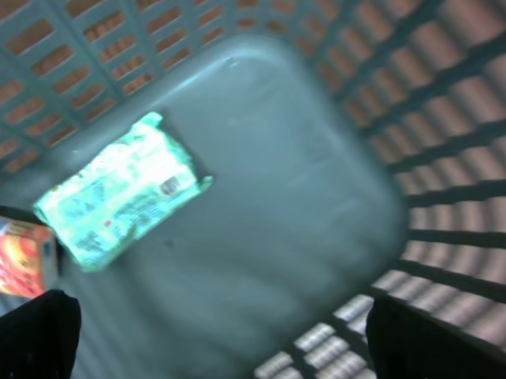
Rotating the picture 90 degrees counterclockwise, which would sit farther right, the orange packet at (1, 248) or the teal pack?
Answer:
the orange packet
Suppose a bug flipped the camera feed horizontally. Would the teal pack then show up to the right or left of the orange packet at (1, 248)?
Answer:
left
In standard image coordinates, where y grows downward, which of the teal pack or the orange packet at (1, 248) has the smaller y value?
Answer:
the teal pack
Hit the teal pack sideways toward the nearest side edge of the frame. Which way is that, right or left?
Answer:
left
